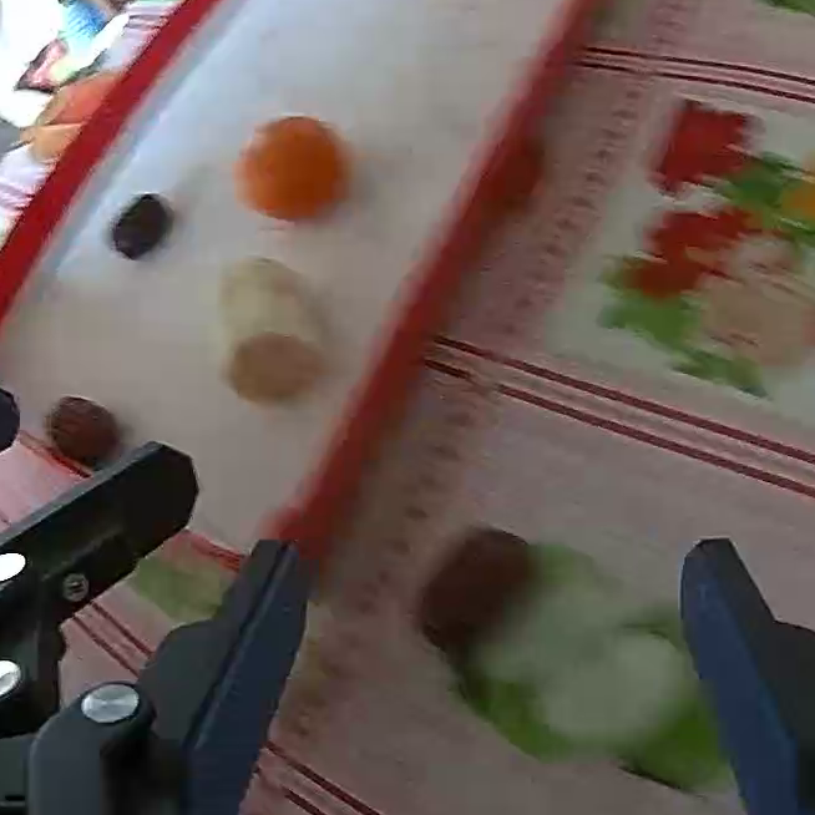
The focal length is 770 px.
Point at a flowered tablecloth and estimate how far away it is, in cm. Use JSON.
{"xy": [810, 241], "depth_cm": 19.9}
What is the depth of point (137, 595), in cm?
21.2
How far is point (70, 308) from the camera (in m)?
0.278
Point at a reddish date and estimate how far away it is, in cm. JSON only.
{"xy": [84, 428], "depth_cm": 23.0}
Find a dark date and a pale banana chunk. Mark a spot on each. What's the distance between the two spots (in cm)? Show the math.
Dark date: pixel (476, 580), depth ≈ 18.6 cm
Pale banana chunk: pixel (273, 330), depth ≈ 20.6 cm
Offset across the image ≈ 8.4 cm
Depth offset = 20.6 - 18.6 = 2.0 cm
Distance = sqrt(offset across the image^2 + depth offset^2) = sqrt(8.4^2 + 2.0^2) = 8.6 cm
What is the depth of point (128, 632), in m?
0.207
